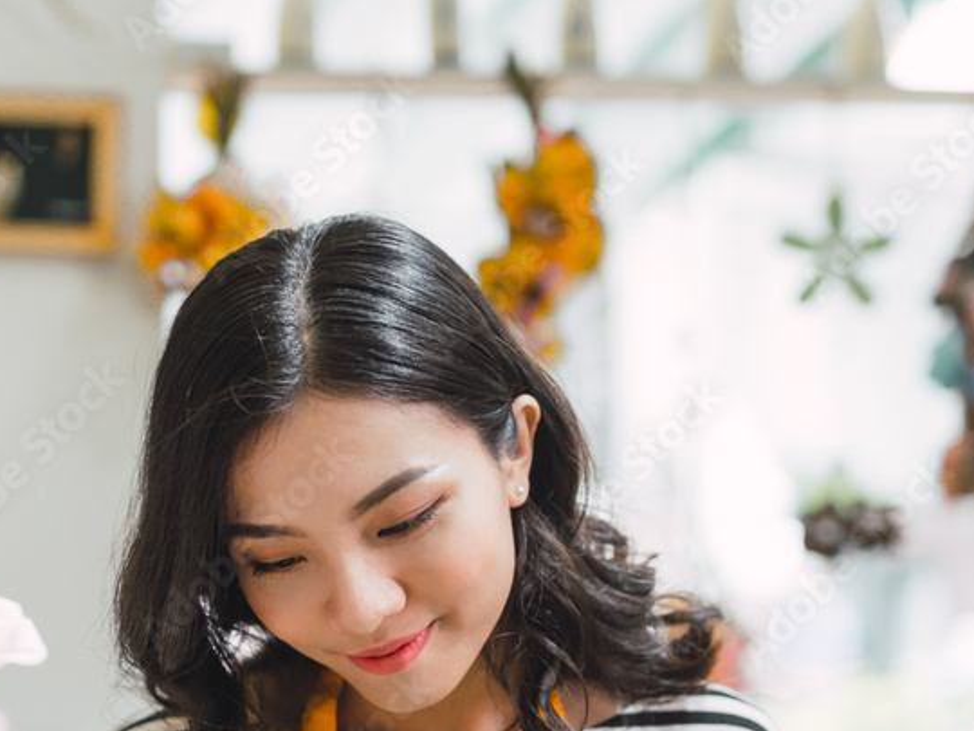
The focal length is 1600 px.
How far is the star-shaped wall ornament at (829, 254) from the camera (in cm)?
265.6
